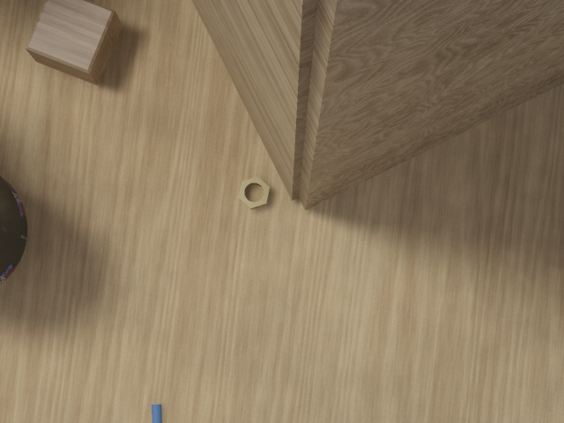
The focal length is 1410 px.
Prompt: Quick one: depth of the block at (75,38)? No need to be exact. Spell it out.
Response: sixty-two centimetres

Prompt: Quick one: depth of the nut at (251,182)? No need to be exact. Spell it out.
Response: sixty-three centimetres

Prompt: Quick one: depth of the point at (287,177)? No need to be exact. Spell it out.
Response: fifty-nine centimetres

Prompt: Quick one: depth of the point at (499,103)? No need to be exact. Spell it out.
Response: fifty-nine centimetres

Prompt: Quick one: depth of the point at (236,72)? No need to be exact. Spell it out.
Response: fifty-eight centimetres

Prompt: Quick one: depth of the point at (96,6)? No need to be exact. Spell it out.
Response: sixty-two centimetres

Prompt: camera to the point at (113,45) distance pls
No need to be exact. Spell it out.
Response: sixty-four centimetres

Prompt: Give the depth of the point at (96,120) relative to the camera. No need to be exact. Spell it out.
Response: sixty-four centimetres

